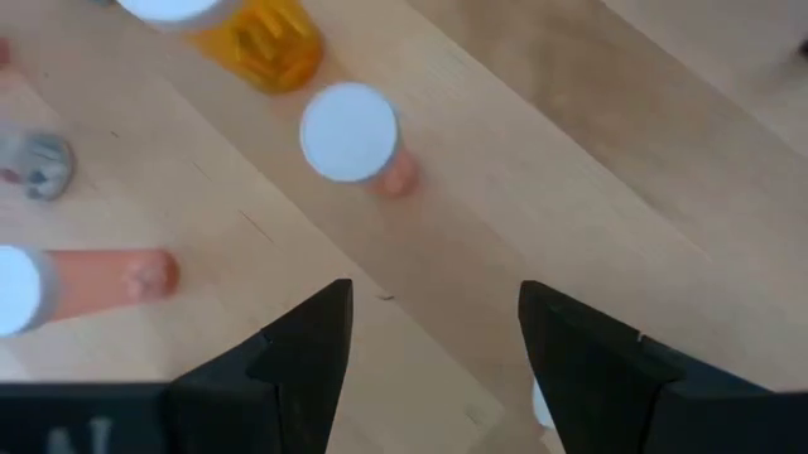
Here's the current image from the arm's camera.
**If the camera were pointing due south, would the small orange bottle @ (256,35) be west or east of the pink bottle @ (59,284)?**
west

**Would a depth camera at this viewpoint give the white cap @ (349,125) a greater depth reading than the small orange bottle @ (256,35)?**
no

**Suppose a lens blur is added that grows stronger with distance from the camera. Which of the small orange bottle @ (256,35) or the white cap @ (349,125) would be less blurred?**
the white cap

**If a robot used the white cap @ (349,125)'s position as its estimate of where the pink bottle @ (59,284) is, which way would that estimate be off in the image, right or left?**
right

